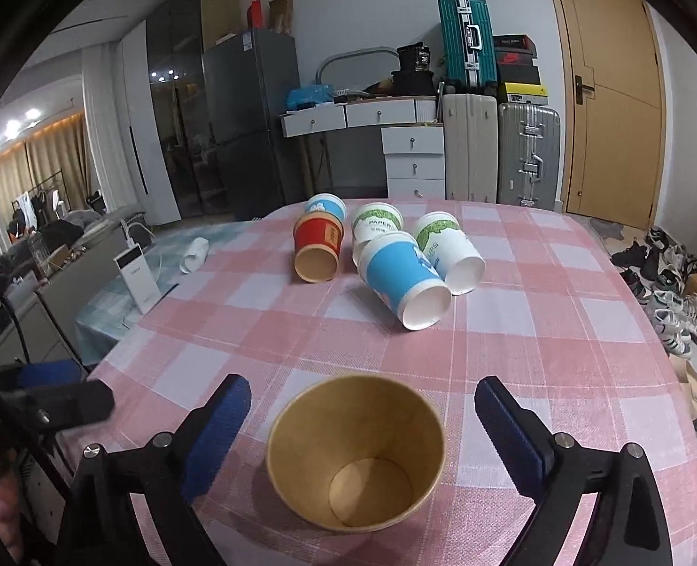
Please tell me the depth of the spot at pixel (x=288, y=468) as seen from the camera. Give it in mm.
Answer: Roughly 109 millimeters
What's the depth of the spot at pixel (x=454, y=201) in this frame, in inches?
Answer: Roughly 22.6 inches
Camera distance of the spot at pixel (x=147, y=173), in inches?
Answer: Roughly 84.3 inches
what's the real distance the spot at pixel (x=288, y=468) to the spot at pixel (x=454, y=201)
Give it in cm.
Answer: Roughly 59.1 centimeters
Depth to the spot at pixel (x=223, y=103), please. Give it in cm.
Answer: Roughly 159.9 centimeters
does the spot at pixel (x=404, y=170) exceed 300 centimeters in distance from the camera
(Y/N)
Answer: N
